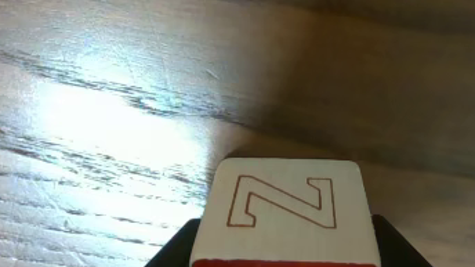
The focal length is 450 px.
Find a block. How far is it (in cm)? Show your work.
Position in the image: (285, 253)
Edge pixels: (194, 248), (377, 248)
Apparent span = 377 − 194 = 183 px
True span ≈ 3.0 cm
Distance = focal length × true span / apparent span = 450 × 3.0 / 183 = 7.4 cm
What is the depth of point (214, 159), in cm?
9.8
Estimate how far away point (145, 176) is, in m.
0.100
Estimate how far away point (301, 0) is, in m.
0.085
